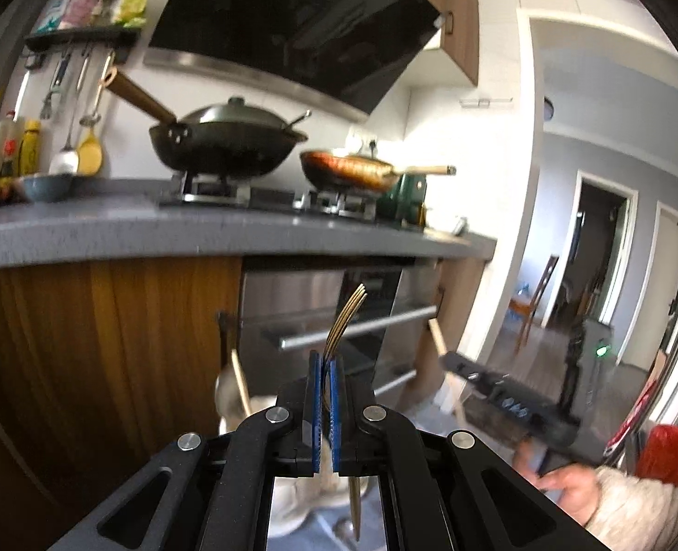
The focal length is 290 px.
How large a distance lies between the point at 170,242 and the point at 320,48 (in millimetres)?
855

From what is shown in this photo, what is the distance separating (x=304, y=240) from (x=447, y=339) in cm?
86.7

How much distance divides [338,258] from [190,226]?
0.345 m

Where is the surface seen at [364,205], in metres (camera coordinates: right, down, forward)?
(0.083, -0.223, 0.883)

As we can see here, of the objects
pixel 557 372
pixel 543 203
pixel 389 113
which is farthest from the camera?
pixel 543 203

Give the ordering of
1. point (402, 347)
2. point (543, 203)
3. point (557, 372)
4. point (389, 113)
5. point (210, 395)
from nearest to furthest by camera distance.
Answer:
point (210, 395)
point (402, 347)
point (389, 113)
point (557, 372)
point (543, 203)

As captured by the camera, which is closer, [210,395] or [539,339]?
[210,395]

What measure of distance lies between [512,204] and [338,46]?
894 mm

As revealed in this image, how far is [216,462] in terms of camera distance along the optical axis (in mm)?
58

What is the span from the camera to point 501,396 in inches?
7.02

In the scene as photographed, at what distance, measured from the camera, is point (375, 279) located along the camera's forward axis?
2.015 ft

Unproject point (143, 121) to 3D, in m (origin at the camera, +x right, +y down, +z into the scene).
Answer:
(-0.570, -0.468, 0.602)

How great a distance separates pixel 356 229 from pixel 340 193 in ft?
1.145

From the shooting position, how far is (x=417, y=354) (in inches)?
35.34

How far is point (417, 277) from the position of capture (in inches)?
28.80

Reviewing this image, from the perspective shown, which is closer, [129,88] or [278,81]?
[129,88]

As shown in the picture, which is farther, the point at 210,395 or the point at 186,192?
the point at 186,192

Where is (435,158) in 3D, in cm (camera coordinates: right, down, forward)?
(46.8, -56.9, 124.5)

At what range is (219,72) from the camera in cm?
67.0

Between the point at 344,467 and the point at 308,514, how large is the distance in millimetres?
300

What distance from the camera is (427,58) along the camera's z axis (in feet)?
2.994

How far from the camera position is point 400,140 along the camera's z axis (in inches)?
53.46

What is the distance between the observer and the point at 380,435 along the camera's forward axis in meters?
0.070
